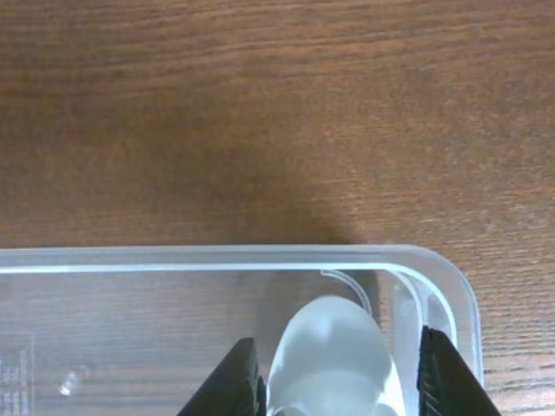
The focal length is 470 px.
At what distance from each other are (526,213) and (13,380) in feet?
0.839

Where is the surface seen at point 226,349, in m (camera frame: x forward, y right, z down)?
(0.227, -0.023, 0.067)

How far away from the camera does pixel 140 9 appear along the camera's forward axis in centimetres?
23.4

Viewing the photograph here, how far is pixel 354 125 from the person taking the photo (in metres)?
0.223

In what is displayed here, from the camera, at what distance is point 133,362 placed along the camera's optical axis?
23.1 cm

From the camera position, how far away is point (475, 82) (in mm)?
217

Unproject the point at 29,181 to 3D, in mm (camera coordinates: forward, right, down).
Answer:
(237, -119, -13)

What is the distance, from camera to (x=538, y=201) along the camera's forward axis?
0.214 m

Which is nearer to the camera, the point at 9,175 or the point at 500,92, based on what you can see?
the point at 500,92

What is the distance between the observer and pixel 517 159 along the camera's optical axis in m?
0.215

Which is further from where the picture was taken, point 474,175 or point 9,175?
point 9,175

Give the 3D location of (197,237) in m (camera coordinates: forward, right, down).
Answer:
(0.229, -0.037, 0.014)

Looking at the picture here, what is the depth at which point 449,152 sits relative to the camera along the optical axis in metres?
0.218

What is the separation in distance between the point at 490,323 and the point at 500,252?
0.111 ft

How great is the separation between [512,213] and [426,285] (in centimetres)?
11.6

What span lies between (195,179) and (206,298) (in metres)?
0.057

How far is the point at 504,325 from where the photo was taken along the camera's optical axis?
21.5 cm

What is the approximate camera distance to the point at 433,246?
0.219m

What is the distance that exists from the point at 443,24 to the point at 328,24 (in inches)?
2.19

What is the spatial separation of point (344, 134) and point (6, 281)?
17.6 centimetres
